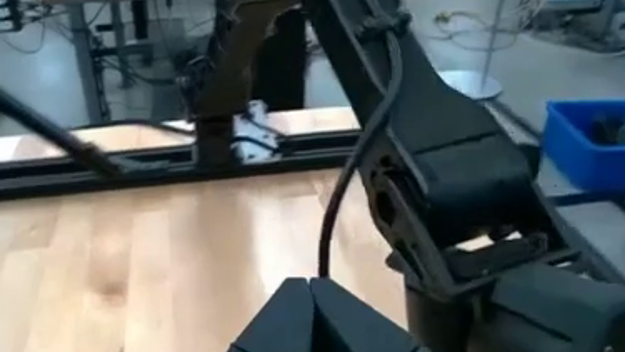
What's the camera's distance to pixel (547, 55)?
Around 366 cm.
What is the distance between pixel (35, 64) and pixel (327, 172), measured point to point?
Around 299 cm.
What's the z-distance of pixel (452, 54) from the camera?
Around 366 cm.
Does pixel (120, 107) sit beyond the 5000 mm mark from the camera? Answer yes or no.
No.
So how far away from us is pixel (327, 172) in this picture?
Around 76 cm.
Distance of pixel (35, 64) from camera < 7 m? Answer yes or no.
Yes.
